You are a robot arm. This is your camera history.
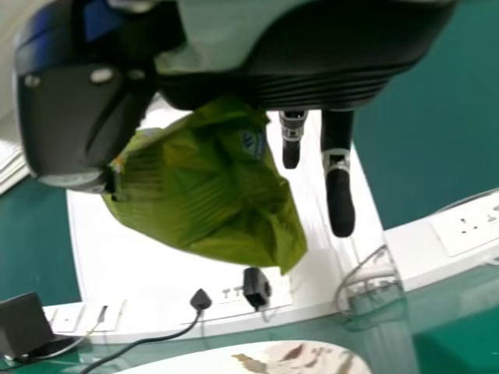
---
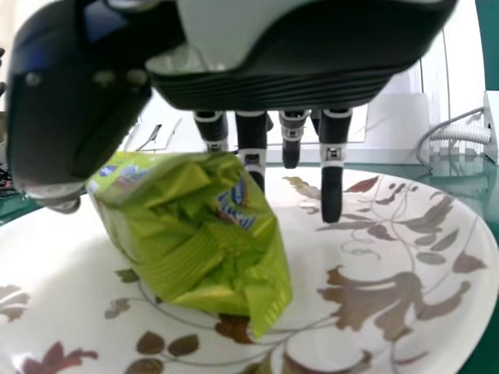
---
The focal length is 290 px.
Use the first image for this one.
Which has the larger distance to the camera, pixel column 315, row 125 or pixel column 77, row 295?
pixel column 77, row 295
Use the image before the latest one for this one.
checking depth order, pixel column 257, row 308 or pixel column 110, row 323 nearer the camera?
pixel column 257, row 308
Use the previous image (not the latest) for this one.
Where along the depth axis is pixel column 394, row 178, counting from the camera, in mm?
524 mm
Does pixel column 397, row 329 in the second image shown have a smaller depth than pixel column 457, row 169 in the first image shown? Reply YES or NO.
YES
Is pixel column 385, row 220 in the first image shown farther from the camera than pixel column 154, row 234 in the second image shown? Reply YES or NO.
YES
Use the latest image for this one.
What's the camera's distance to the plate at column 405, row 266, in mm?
108 mm
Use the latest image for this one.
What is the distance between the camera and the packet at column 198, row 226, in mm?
89 mm
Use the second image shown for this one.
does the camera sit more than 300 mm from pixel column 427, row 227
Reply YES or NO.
NO
